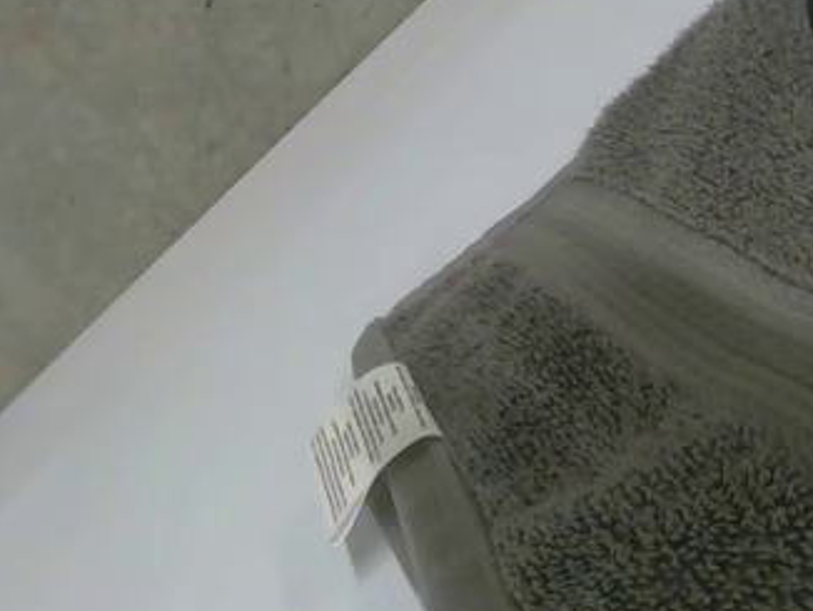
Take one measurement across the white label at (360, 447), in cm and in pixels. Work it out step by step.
Actual size ≈ 4.0 cm
Opposite edges: (319, 492), (414, 390)
Size in pixels = √((414 − 319)² + (492 − 390)²) = 139 px
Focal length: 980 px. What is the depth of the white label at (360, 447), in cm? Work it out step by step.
Distance = focal length × actual size / size in pixels = 980 × 4.0 / 139 = 28.2 cm
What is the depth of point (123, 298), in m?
0.66
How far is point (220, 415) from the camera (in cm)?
41.6
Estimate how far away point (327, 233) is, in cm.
48.5
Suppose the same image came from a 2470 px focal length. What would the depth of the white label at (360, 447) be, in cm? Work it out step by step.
Distance = focal length × actual size / size in pixels = 2470 × 4.0 / 139 = 71.1 cm
